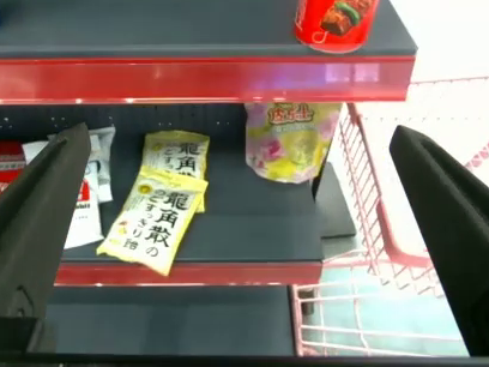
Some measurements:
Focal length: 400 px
**For a two-finger grasp, how wide is the yellow packet seen at x=150, y=227?**
approximately 121 millimeters

**How far is the yellow packet seen at x=150, y=227 from where the picture was taken?**
approximately 675 millimeters

